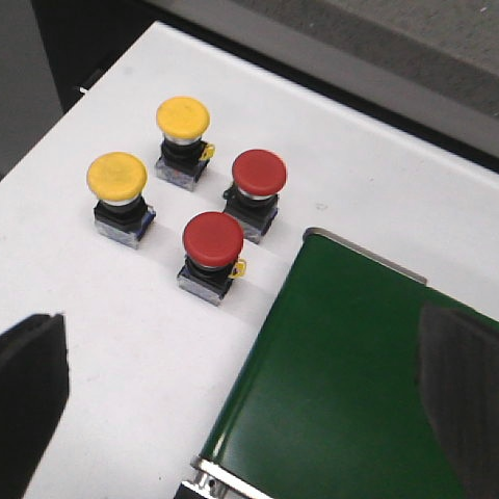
distance from the round yellow plastic push button at x=117, y=176 to the red button at x=212, y=236? (Unit: mm) Number only. Answer: 74
Measure the width of the red button at x=212, y=236 from the image. (Unit: mm) Number only. Answer: 36
what is distance of the round yellow plastic push button at x=117, y=176 to the camera
(Unit: mm) Number only. Answer: 327
Could you tell me the width of the round yellow plastic push button at x=117, y=176? (Unit: mm) Number only. Answer: 37
